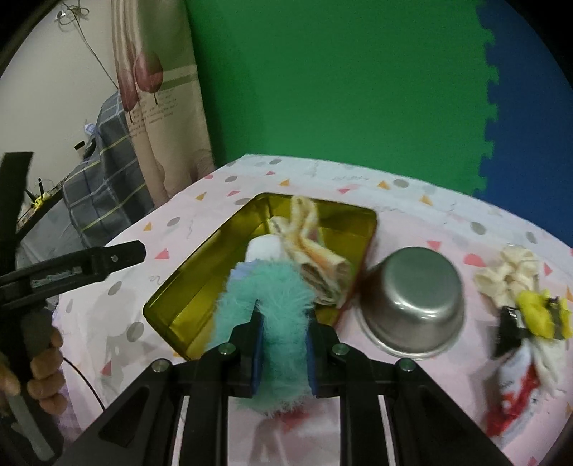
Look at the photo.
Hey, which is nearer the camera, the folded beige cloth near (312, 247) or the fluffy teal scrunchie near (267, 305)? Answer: the fluffy teal scrunchie
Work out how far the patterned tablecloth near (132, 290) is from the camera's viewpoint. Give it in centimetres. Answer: 27.9 centimetres
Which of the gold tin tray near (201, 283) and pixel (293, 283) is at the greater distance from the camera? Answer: the gold tin tray near (201, 283)
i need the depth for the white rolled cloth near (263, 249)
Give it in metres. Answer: 0.251 metres
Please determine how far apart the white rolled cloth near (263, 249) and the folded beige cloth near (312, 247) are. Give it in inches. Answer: 2.8 inches
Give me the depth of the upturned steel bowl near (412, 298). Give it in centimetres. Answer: 16.2 centimetres
